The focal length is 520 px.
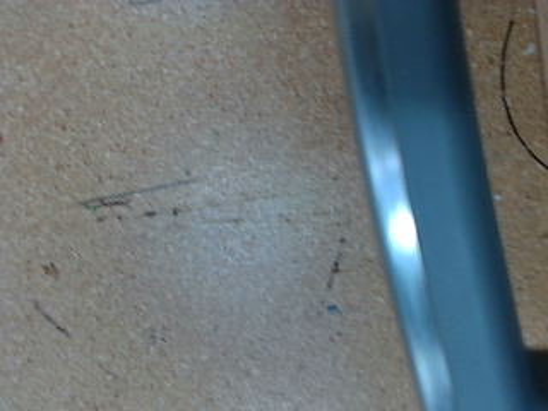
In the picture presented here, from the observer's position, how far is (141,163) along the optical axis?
0.848 ft

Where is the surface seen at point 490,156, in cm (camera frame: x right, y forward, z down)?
(10.3, 26.1, -2.3)

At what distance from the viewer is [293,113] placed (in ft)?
0.840

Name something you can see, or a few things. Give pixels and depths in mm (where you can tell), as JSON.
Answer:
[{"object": "blurred silvery bar", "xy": [420, 206]}, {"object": "wooden table", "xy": [173, 206], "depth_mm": 262}]

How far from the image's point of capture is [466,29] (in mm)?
252

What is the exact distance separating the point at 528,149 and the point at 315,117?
0.107 m

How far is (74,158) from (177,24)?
8.2 centimetres

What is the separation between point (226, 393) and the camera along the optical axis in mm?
276

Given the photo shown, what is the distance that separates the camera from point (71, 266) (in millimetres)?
265

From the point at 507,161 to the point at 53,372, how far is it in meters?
0.255

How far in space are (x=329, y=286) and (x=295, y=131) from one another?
81 mm

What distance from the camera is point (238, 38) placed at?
9.86 inches

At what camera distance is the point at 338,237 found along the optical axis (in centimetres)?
26.5

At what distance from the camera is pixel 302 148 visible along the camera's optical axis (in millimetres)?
259

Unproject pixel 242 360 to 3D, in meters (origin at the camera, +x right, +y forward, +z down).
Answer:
(-0.021, 0.274, 0.082)
